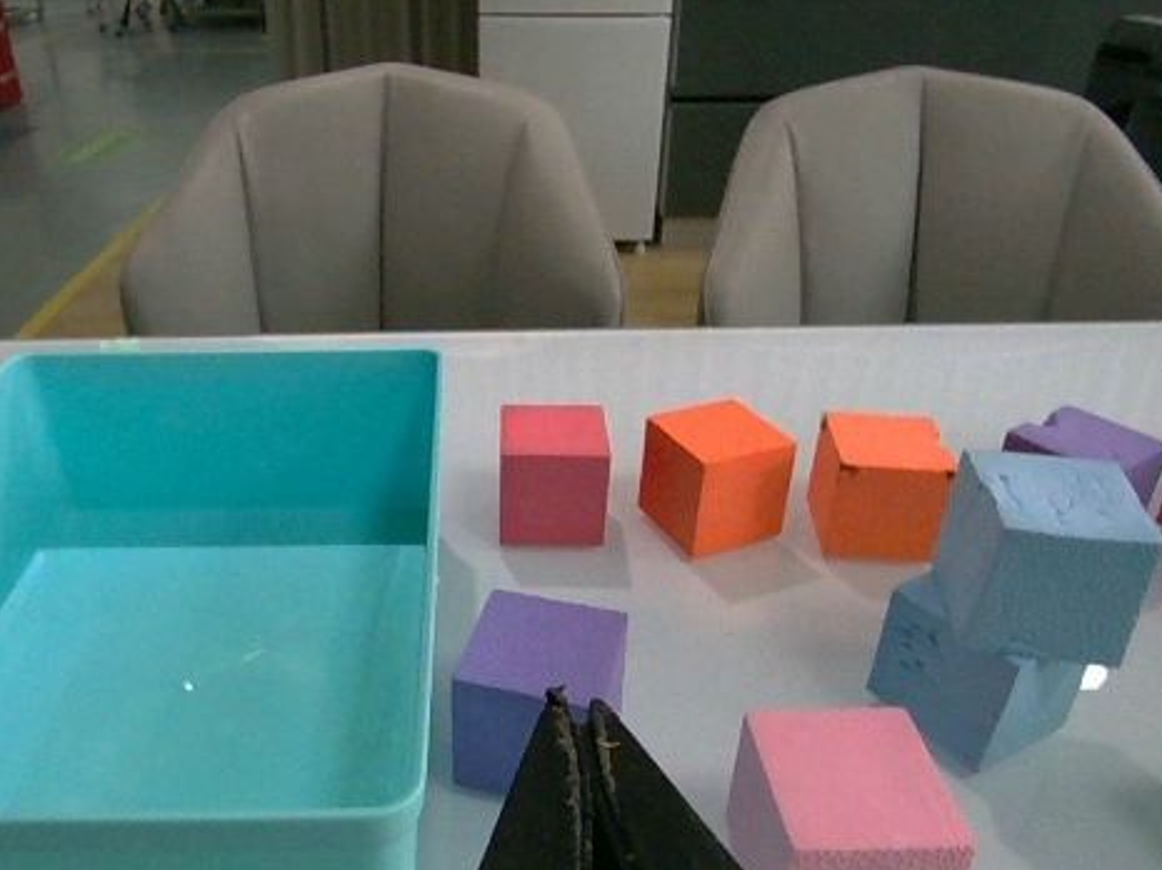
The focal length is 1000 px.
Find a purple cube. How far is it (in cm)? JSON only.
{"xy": [1073, 433], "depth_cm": 54.1}
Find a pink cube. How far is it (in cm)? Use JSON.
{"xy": [850, 833], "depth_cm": 31.3}
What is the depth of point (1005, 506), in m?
0.37
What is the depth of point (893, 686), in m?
0.44
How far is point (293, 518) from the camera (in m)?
0.58
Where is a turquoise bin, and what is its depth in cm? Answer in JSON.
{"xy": [73, 728], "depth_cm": 44.3}
